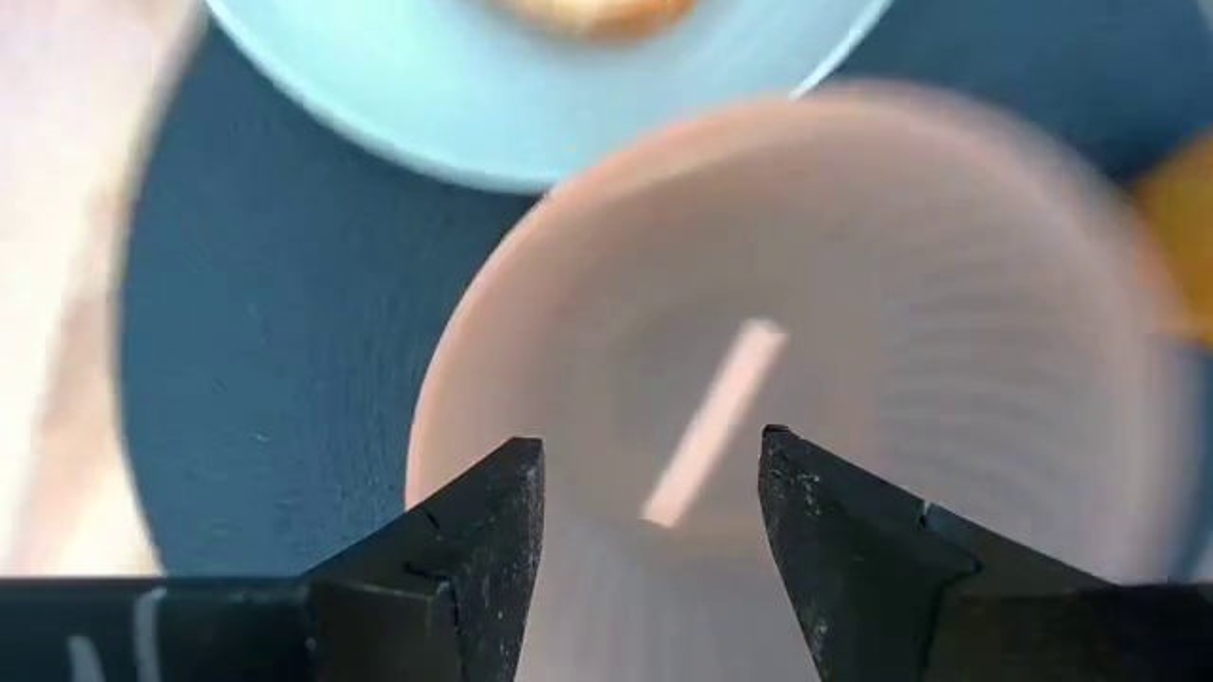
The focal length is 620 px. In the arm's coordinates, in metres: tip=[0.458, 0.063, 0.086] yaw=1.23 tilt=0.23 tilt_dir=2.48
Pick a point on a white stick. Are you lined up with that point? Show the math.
White stick: pixel (711, 421)
Going straight down, the gripper lands at: (614, 367)
Offset right in the image ~ 0.032 m
Offset up in the image ~ -0.019 m
Image right, in the arm's axes = (cos(yaw), sin(yaw)) = (cos(1.23), sin(1.23)) = (0.334, 0.942)
Image up, in the arm's axes = (-sin(yaw), cos(yaw)) = (-0.942, 0.334)
Move = offset right * image right + offset up * image up = 0.032 * (0.334, 0.942) + (-0.019) * (-0.942, 0.334) = (0.029, 0.024) m
Goal = tip + move = (0.458, 0.063) + (0.029, 0.024) = (0.487, 0.087) m
Distance to move = sqrt(0.029**2 + 0.024**2) = 0.038 m
Lined up (within 0.02 m)? 0.038 >= 0.02, so no
